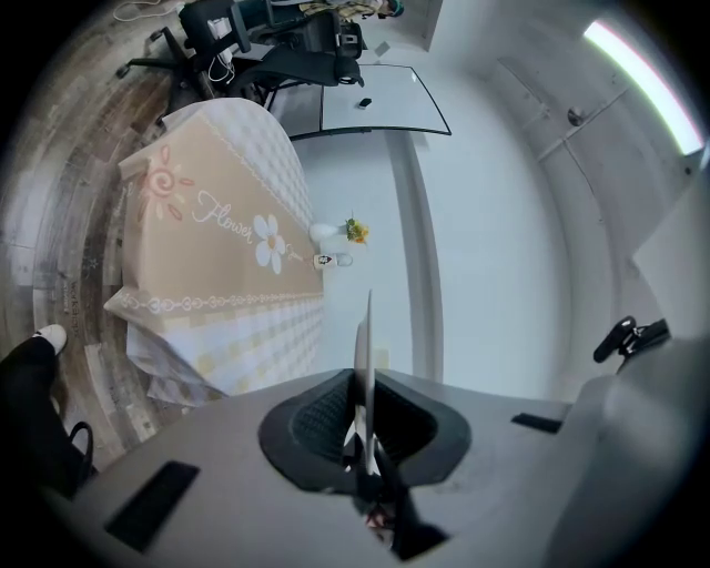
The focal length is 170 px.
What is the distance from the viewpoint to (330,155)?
1.160 meters

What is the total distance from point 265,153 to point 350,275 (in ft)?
2.593

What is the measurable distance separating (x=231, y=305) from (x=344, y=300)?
80.8 cm

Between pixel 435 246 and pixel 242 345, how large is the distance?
1021 millimetres

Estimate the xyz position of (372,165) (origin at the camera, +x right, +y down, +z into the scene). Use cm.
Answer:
(12.6, -93.0, 113.9)

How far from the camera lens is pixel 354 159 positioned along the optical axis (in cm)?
115.0

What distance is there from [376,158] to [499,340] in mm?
1614

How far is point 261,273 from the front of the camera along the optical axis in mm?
361

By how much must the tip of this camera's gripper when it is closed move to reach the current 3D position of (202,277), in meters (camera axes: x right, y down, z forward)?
(-0.227, -0.063, 0.079)

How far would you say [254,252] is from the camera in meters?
0.335

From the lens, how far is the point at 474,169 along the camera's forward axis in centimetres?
99.1

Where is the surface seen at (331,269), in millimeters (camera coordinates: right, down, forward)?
(-160, -103, 1063)

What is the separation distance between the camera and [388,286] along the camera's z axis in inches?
41.09

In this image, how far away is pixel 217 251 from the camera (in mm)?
223

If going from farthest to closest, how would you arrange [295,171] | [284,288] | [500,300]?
[500,300] > [295,171] > [284,288]

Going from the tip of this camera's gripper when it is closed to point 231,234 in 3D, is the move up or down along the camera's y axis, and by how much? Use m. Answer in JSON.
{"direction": "up", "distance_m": 0.145}

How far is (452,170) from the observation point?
98.9 centimetres

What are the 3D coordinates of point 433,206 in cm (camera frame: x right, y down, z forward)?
(49.4, -50.1, 95.9)

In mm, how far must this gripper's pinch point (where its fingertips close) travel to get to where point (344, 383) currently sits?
24

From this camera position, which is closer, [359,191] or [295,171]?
[295,171]

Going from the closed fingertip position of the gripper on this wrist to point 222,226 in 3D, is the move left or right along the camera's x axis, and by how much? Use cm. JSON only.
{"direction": "left", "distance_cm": 23.5}

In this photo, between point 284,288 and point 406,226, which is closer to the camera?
point 284,288

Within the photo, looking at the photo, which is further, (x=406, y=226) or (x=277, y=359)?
(x=406, y=226)

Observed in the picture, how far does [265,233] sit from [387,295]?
805 mm

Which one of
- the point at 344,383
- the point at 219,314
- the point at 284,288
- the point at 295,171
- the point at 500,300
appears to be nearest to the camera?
the point at 344,383

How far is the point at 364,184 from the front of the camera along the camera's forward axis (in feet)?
3.683

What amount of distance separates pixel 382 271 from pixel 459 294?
19.67 inches
